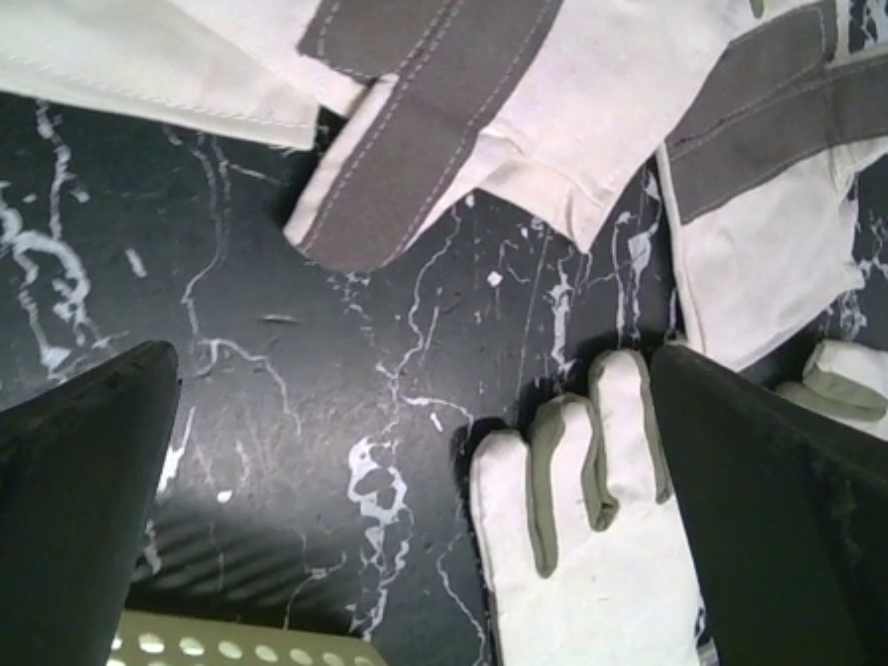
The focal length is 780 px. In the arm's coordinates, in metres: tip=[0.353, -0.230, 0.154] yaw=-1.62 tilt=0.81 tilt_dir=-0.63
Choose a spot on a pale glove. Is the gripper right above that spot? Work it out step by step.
Pale glove: pixel (791, 115)
Going straight down, the gripper lands at: (215, 241)
Error right in the picture ≈ 0.286 m
Error up in the picture ≈ 0.040 m
Picture right, in the arm's axes = (cos(yaw), sin(yaw)) = (cos(-1.62), sin(-1.62)) = (-0.049, -0.999)
Picture up, in the arm's axes = (-sin(yaw), cos(yaw)) = (0.999, -0.049)
Move = error right · picture right + error up · picture up = 0.286 · (-0.049, -0.999) + 0.040 · (0.999, -0.049) = (0.026, -0.288) m
Target = tip + move = (0.353, -0.230) + (0.026, -0.288) = (0.379, -0.518) m
Distance to move = √(0.026² + (-0.288)²) = 0.289 m
Lined up (within 0.02 m)? 0.289 ≥ 0.02, so no
